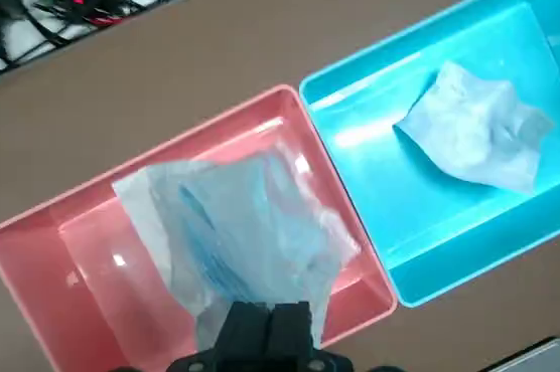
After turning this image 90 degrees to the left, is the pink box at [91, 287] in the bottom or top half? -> bottom
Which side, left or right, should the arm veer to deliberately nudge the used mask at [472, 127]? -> right
